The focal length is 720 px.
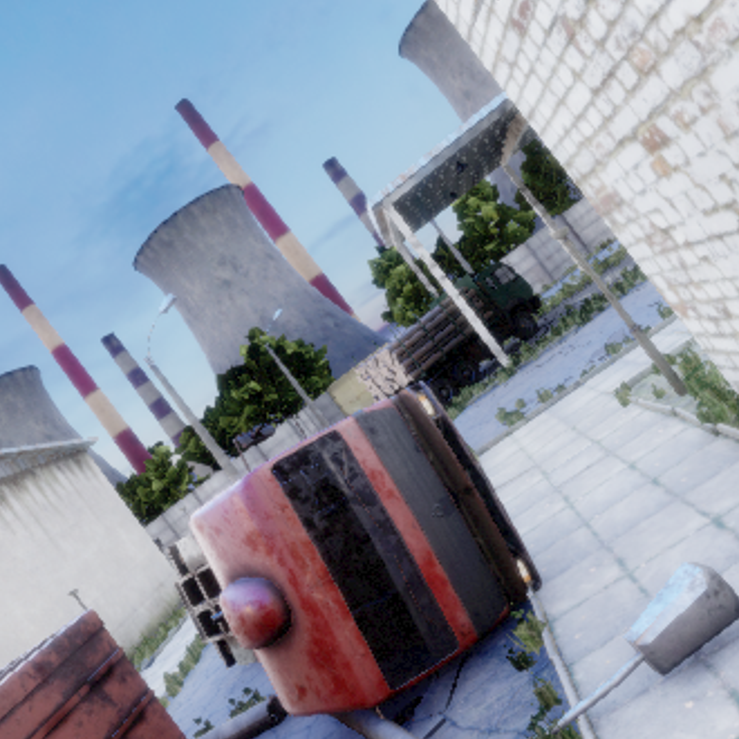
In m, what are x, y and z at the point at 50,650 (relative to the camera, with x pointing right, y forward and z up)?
(-2.80, 5.88, -2.47)

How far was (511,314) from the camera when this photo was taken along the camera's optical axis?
33.5m

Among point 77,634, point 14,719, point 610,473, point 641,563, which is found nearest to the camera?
point 14,719

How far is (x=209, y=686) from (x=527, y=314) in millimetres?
23336

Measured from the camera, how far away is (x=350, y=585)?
9.92 meters

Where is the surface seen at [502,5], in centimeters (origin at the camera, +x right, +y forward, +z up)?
(134, 795, 380)

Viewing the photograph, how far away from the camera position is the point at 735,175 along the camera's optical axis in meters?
6.19

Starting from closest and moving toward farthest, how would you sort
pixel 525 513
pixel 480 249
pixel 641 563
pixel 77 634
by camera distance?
pixel 77 634 → pixel 641 563 → pixel 525 513 → pixel 480 249

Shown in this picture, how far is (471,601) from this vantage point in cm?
809

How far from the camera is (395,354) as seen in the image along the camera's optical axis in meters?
29.0

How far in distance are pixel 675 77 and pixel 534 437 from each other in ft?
35.3

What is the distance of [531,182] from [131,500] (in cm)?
3776

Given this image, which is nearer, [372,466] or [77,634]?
[77,634]

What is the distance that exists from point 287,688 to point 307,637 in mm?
1055

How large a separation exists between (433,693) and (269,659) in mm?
1928

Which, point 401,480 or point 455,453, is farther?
point 455,453

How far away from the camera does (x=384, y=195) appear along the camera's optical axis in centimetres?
2694

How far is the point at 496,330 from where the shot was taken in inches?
1289

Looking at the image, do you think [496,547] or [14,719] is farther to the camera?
[496,547]

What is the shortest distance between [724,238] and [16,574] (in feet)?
71.2

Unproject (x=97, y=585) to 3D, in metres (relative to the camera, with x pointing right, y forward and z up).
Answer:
(-9.91, 24.64, -7.89)

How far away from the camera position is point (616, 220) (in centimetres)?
938

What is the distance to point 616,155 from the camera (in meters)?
8.01
